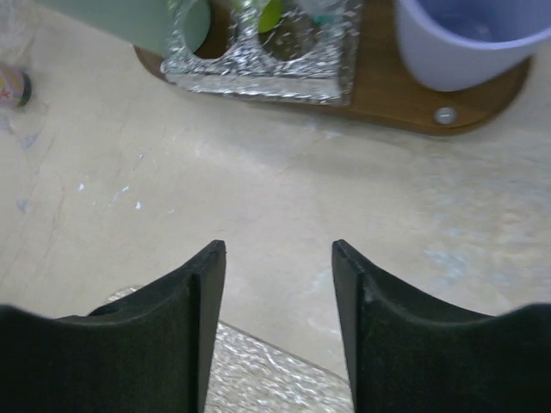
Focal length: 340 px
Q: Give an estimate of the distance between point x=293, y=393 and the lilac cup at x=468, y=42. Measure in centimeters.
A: 28.9 centimeters
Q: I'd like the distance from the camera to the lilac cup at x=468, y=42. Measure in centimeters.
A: 13.0 centimeters
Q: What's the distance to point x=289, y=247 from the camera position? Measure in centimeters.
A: 29.1 centimeters
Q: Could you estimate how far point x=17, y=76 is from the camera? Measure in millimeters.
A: 341 millimeters
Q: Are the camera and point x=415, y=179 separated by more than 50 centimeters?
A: no
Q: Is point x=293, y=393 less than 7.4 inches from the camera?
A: no
